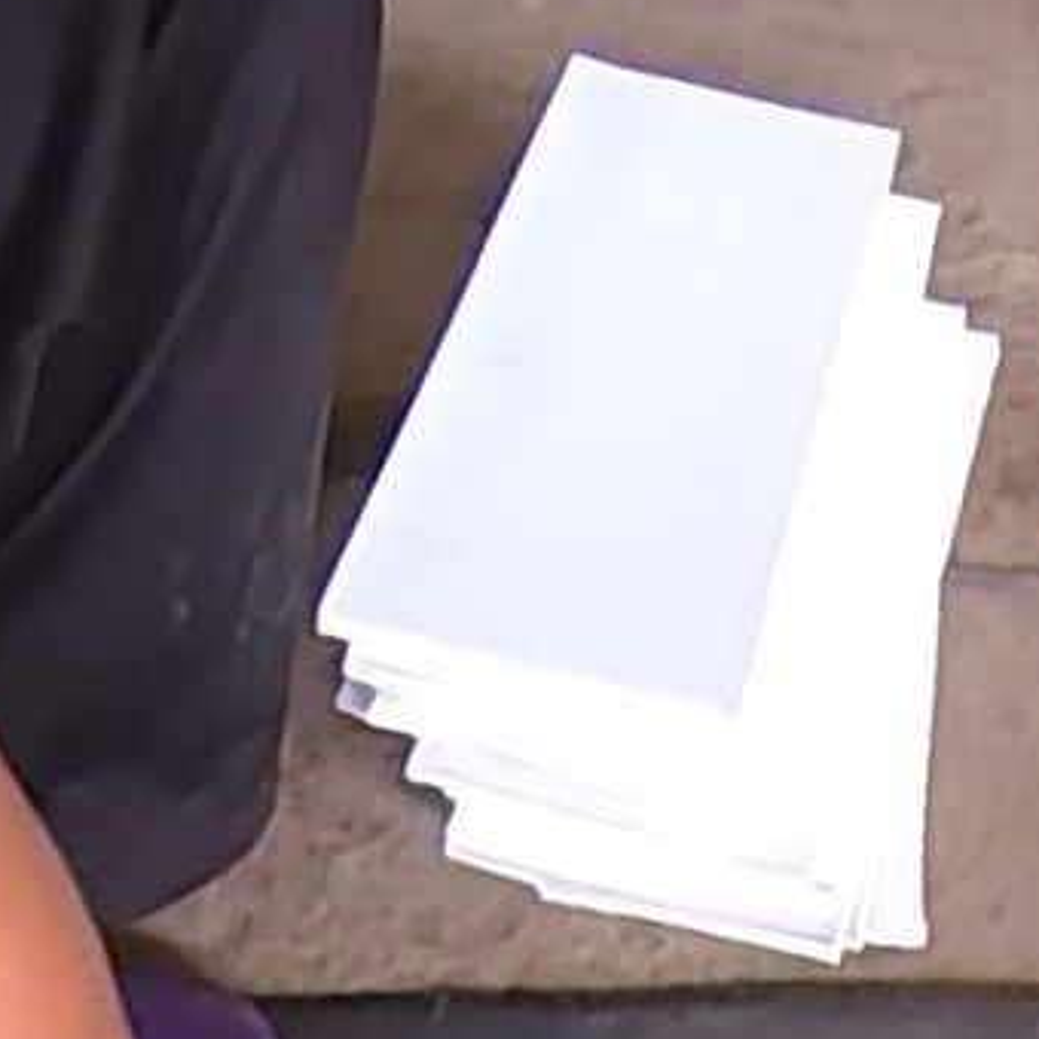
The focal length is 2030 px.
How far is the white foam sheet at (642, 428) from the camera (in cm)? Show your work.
Edge pixels: (693, 86), (521, 683)
Physical size ≈ 23.0 cm
Size in pixels = √((693 − 521)² + (683 − 86)²) = 621 px
Distance = focal length × physical size ÷ size in pixels = 2030 × 23.0 ÷ 621 = 75.2 cm
